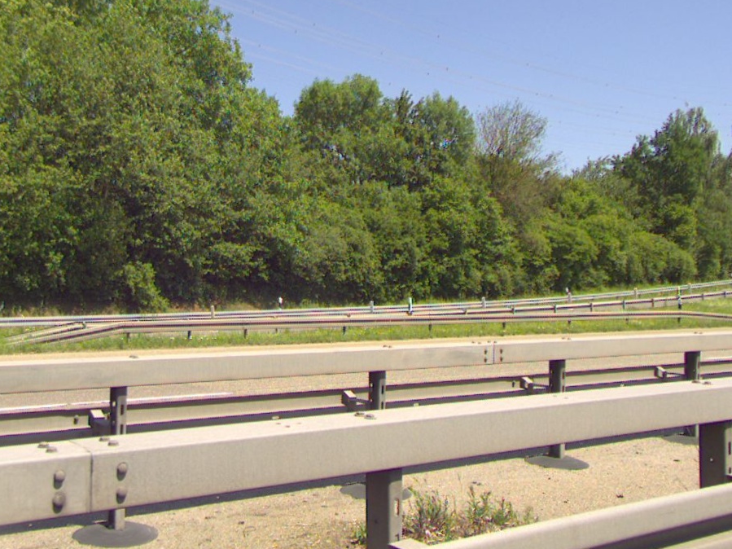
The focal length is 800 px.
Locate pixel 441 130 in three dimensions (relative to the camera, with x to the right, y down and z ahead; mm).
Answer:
(5111, -9708, 58205)

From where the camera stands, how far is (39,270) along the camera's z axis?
33.6 meters

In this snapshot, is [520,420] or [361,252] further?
[361,252]

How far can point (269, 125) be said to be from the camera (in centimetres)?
4565

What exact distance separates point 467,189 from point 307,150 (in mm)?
13003

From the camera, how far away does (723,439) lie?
8.16m

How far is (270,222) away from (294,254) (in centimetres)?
220

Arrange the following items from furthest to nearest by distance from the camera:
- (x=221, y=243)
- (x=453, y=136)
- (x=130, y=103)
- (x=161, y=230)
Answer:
(x=453, y=136), (x=221, y=243), (x=161, y=230), (x=130, y=103)

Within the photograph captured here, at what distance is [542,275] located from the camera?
66.2 metres

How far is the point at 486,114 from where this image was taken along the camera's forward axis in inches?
2521

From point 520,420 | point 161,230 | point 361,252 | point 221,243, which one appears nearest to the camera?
point 520,420

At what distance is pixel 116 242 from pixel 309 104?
22751 mm

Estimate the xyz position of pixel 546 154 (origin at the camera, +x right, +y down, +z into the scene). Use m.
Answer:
(12.93, -8.54, 62.56)

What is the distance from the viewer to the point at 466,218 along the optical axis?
5557cm

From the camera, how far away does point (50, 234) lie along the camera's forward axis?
107 feet

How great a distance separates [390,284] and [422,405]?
148ft

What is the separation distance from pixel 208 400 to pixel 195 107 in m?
35.4

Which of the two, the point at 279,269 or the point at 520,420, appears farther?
the point at 279,269

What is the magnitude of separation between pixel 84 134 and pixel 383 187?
21599mm

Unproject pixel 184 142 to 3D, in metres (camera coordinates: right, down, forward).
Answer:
(-8.92, -6.28, 38.76)

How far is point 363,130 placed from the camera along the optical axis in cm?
5434

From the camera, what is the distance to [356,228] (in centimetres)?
4780

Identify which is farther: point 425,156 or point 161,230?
point 425,156
